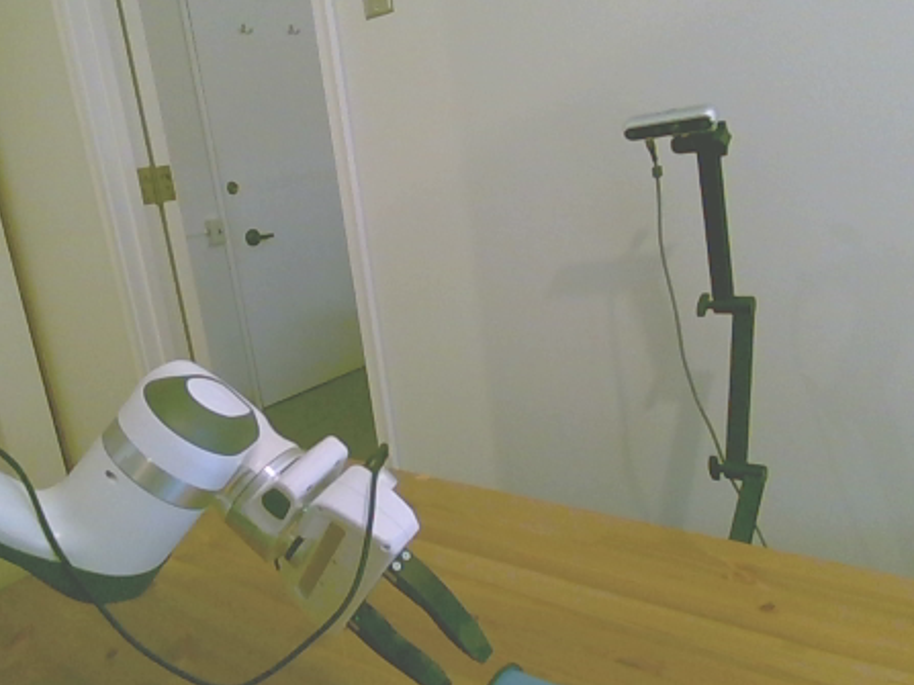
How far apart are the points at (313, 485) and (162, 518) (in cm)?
10.9
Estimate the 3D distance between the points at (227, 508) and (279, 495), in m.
0.066
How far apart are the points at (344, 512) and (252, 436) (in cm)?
9.5
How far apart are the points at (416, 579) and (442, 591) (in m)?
0.023
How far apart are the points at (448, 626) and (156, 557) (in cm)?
22.1
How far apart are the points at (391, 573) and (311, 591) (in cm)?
11.7
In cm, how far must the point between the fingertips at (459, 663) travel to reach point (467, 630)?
5.2
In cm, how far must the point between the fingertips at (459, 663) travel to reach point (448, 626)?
5.9
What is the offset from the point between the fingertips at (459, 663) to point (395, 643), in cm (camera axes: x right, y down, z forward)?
-5.1, -0.4, 3.6
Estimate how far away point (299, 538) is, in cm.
63.9
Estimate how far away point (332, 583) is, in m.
0.660
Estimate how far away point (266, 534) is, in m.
0.634
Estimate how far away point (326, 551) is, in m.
0.643
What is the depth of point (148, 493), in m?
0.560
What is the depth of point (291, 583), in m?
0.709
